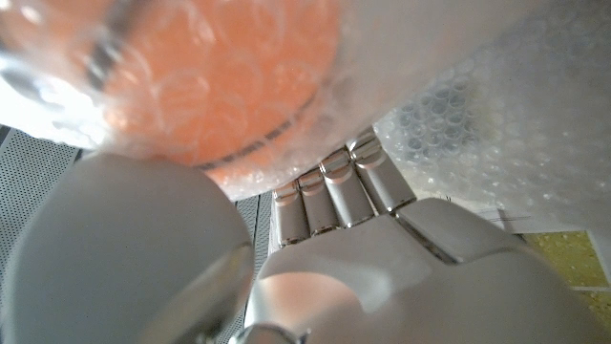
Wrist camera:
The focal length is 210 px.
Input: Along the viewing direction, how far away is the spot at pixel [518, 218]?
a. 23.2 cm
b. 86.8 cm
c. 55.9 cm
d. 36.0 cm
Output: d
